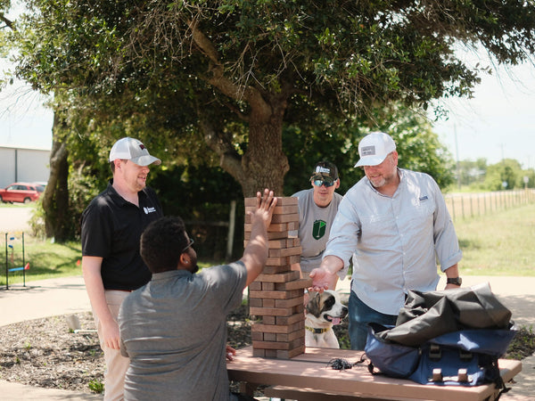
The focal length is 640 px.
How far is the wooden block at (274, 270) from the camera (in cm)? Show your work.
Endpoints: (263, 270), (290, 269)
Physical size ≈ 15.9 cm
Apparent size = √((290 − 263)² + (270 − 269)²) = 27 px
Depth = focal length × physical size ÷ apparent size = 640 × 15.9 ÷ 27 = 376.9 cm
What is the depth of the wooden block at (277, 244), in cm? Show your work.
Endpoints: (268, 244), (286, 243)
Physical size ≈ 10.4 cm
Apparent size = √((286 − 268)² + (244 − 243)²) = 18 px
Depth = focal length × physical size ÷ apparent size = 640 × 10.4 ÷ 18 = 369.8 cm
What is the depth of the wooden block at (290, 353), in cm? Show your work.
Endpoints: (276, 356), (304, 350)
Physical size ≈ 16.7 cm
Apparent size = √((304 − 276)² + (356 − 350)²) = 29 px
Depth = focal length × physical size ÷ apparent size = 640 × 16.7 ÷ 29 = 368.6 cm
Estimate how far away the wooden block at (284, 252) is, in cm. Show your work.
Endpoints: (268, 253), (301, 250)
Physical size ≈ 19.1 cm
Apparent size = √((301 − 268)² + (253 − 250)²) = 33 px
Depth = focal length × physical size ÷ apparent size = 640 × 19.1 ÷ 33 = 370.4 cm
